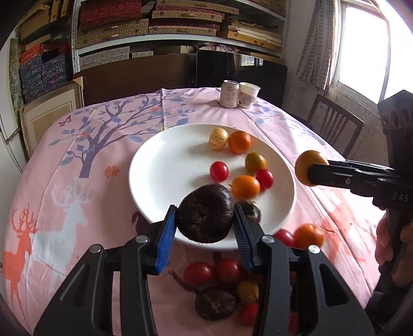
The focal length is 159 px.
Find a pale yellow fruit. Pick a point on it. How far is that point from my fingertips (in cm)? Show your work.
Where the fingertips would meet: pixel (204, 211), depth ≈ 13.1 cm
Pale yellow fruit: pixel (218, 138), depth ≈ 28.6 cm
Forward = object depth - fingertip depth = 28.6 - 13.1 = 15.5 cm
Right of the fingertips ≈ 2.6 cm
Down from the fingertips ≈ -9.2 cm
Straight-line distance = √(forward² + right² + down²) = √(15.5² + 2.6² + (-9.2)²) = 18.2 cm
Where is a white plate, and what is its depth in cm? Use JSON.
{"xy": [160, 165], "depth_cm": 25.6}
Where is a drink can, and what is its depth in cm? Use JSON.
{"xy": [229, 93], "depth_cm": 47.5}
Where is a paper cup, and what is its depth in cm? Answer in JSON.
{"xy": [248, 94], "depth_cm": 48.3}
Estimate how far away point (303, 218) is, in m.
0.21
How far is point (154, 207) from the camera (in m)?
0.19
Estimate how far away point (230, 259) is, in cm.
14.6
